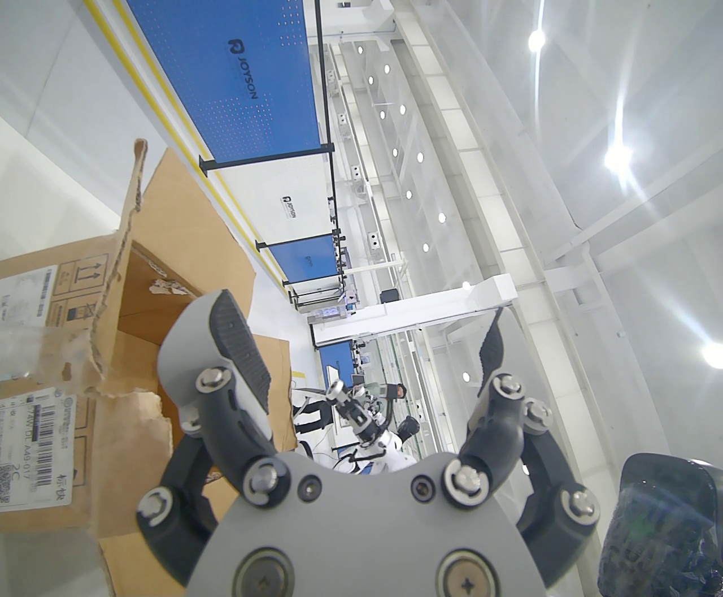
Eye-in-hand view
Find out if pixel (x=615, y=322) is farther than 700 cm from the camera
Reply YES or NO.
NO
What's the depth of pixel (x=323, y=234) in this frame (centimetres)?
359.0
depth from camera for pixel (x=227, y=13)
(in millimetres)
1382
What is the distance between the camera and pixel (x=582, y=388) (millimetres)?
4464
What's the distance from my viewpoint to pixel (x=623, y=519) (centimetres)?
33.5
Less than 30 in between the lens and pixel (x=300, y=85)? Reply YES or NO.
NO
